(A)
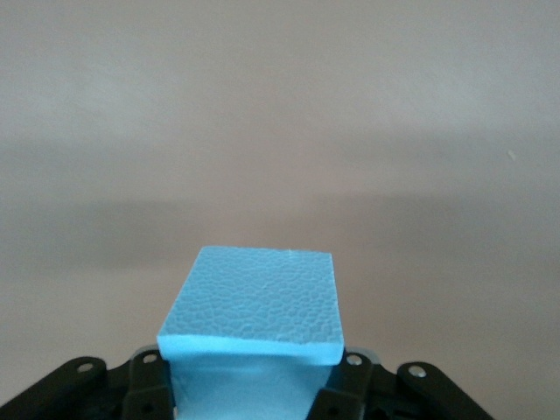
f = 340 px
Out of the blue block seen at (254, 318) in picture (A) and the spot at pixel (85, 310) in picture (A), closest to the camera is the blue block seen at (254, 318) in picture (A).
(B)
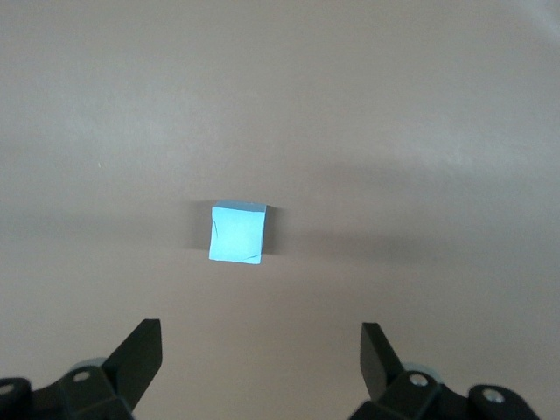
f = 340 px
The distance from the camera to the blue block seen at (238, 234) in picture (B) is 38.1 cm.
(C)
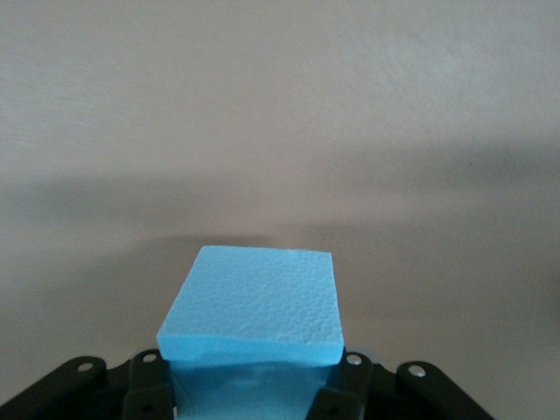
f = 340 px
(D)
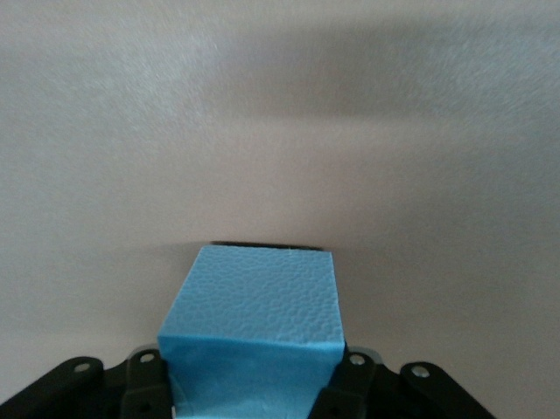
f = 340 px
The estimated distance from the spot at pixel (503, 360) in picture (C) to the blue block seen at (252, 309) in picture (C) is 22.7 cm.
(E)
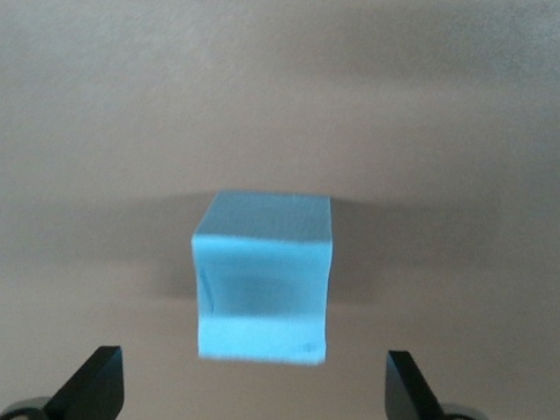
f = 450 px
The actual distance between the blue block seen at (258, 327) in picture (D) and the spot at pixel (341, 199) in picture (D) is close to 6.3 cm.
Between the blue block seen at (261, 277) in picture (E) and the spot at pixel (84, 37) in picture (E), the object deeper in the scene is the spot at pixel (84, 37) in picture (E).
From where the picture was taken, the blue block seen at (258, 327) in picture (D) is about 11.3 cm away.
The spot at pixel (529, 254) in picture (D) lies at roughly 14.9 cm from the camera.
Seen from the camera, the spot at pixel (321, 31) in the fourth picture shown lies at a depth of 12.0 cm.
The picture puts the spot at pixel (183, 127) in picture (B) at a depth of 41.4 cm.
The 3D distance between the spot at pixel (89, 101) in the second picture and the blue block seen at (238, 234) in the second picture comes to 24.4 cm.
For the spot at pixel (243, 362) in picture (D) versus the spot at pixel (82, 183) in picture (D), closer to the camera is the spot at pixel (243, 362) in picture (D).
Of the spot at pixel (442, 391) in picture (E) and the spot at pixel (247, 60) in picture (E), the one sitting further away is the spot at pixel (442, 391) in picture (E).
